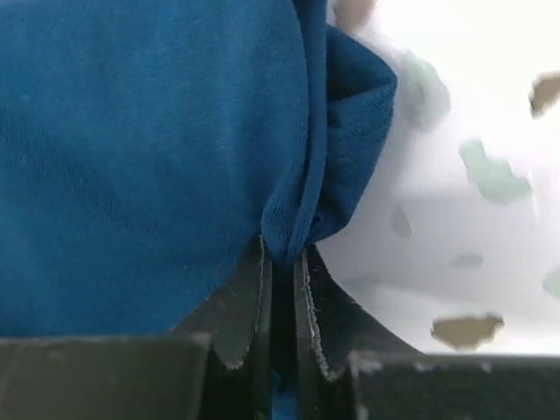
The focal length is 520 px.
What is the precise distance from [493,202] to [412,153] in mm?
23

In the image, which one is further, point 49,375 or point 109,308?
point 109,308

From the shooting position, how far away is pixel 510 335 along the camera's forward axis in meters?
0.138

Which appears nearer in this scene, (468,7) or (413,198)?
(468,7)

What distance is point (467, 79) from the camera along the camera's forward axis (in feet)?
0.385

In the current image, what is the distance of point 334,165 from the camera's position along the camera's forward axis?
126 millimetres

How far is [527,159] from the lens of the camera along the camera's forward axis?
11.9cm

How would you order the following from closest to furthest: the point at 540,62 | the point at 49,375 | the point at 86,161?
the point at 49,375, the point at 540,62, the point at 86,161

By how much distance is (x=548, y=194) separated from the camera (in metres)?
0.120

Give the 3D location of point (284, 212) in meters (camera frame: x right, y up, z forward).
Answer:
(0.001, -0.001, 0.126)

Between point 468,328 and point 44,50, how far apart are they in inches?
5.63

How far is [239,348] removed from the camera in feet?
0.242

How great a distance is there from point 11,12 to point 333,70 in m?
0.096

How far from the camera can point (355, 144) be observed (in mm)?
124

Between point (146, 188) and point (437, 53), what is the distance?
87 mm

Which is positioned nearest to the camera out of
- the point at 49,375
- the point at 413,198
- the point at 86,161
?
the point at 49,375

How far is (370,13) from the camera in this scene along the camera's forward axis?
120 millimetres

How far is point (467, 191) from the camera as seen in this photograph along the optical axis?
128 millimetres

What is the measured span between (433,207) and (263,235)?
0.145 ft

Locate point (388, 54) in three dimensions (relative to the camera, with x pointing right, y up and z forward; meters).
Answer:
(0.026, 0.037, 0.122)

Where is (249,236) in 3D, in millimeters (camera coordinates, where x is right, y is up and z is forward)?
(-8, -7, 144)

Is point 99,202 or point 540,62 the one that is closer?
point 540,62

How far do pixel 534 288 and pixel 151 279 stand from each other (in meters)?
0.110
